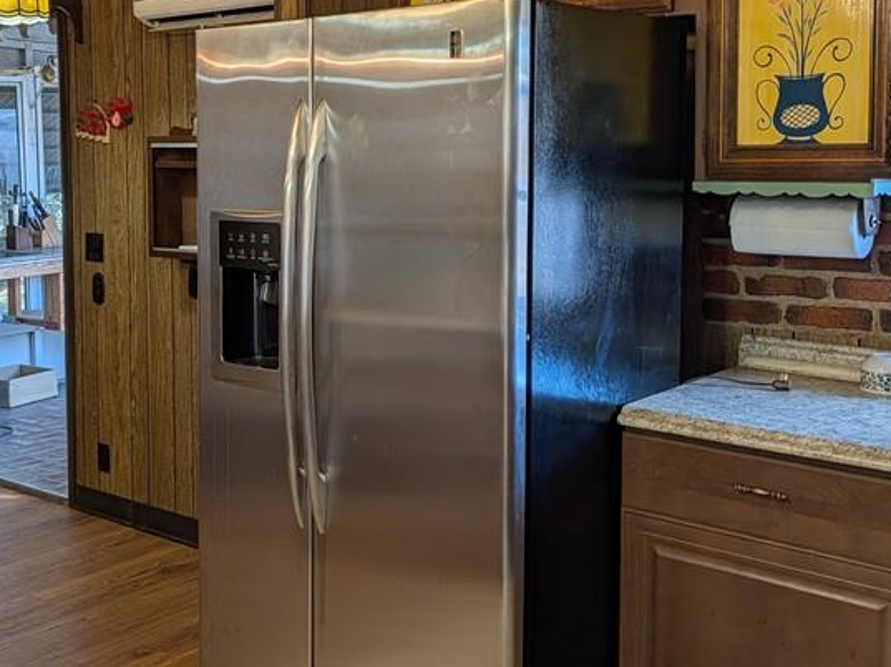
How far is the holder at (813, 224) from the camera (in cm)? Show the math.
Opposite edges: (728, 223), (878, 230)
Real size: about 33.9 cm
Size in pixels = sqrt((878 - 728)^2 + (230 - 223)^2) = 150 px
Focal length: about 1180 px
Distance from the camera = focal length * real size / size in pixels = 1180 * 33.9 / 150 = 266.7 cm
